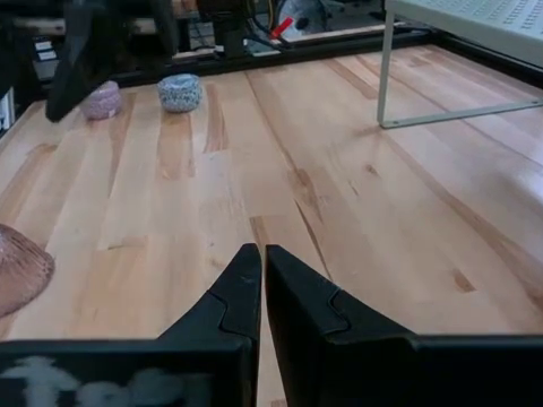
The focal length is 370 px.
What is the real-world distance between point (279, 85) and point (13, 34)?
1.266 feet

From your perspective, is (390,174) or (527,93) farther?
(527,93)

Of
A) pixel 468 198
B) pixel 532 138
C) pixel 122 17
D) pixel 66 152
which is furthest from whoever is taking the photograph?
pixel 66 152

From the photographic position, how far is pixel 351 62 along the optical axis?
2.090 ft

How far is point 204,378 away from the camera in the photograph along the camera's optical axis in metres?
0.03

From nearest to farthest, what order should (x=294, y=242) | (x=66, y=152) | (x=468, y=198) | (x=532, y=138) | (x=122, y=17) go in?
(x=122, y=17)
(x=294, y=242)
(x=468, y=198)
(x=532, y=138)
(x=66, y=152)

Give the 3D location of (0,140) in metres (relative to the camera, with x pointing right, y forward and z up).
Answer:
(-0.379, 0.474, 0.088)

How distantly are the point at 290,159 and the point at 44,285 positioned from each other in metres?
0.26

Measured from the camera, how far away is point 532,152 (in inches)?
15.08

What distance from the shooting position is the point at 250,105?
0.52m

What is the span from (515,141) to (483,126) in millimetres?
41

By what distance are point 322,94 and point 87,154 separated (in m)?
0.33

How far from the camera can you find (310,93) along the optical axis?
0.54 meters

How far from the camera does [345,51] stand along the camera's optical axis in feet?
2.21

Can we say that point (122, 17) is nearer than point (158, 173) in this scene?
Yes

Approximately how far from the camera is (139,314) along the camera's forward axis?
0.790 ft

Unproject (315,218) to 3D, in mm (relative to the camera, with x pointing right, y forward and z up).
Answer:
(36, 315, -13)

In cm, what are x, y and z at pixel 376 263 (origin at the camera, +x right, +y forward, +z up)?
(7.4, 27.2, -4.3)

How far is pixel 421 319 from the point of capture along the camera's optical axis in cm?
23.5

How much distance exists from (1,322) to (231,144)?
282 millimetres

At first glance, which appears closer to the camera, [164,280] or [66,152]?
[164,280]

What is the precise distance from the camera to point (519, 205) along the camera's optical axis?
0.32 metres

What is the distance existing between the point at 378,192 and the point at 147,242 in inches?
8.11
